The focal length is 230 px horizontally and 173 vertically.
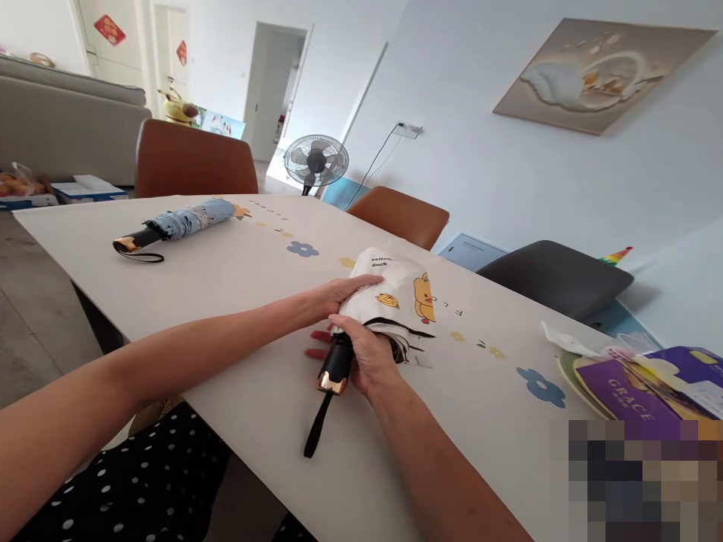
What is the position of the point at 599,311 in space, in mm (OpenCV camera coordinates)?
(1126, 261, 1337)

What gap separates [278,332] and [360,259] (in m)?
0.211

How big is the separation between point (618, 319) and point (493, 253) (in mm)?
717

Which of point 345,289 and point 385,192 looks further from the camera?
point 385,192

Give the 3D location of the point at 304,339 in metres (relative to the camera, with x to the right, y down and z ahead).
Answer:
(-0.079, 0.124, 0.310)

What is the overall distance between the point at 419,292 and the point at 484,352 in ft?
0.722

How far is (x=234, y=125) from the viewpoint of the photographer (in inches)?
132.99

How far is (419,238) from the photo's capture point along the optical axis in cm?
96.2

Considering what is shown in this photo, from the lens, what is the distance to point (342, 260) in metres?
0.561

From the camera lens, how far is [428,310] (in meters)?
0.368

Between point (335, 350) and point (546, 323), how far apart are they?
2.028ft

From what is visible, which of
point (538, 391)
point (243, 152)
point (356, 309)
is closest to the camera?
point (356, 309)

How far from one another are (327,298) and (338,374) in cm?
11.7

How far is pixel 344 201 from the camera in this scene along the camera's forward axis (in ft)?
6.342

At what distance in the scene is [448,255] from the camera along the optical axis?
6.048ft

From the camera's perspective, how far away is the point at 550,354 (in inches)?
21.59

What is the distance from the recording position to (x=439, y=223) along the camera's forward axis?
1.006m

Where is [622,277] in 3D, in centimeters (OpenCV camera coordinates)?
(118.6, 4.0, 130.4)

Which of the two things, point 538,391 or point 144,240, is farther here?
point 538,391

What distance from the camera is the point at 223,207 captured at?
1.588ft

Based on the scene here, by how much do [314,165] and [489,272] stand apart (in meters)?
1.384

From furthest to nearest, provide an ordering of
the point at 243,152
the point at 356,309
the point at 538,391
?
the point at 243,152, the point at 538,391, the point at 356,309
